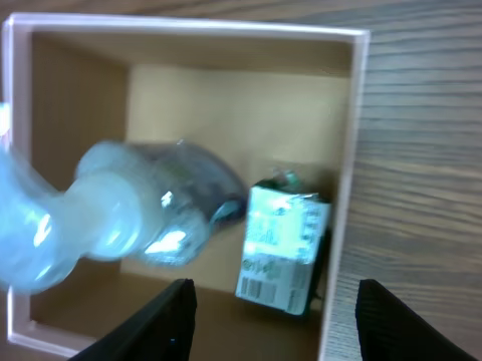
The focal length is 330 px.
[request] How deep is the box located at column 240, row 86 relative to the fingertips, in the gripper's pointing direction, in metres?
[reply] ~0.187 metres
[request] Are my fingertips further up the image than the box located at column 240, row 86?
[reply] no
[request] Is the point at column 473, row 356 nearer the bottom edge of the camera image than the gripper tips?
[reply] yes
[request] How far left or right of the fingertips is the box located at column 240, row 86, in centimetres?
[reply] 2.4 centimetres left
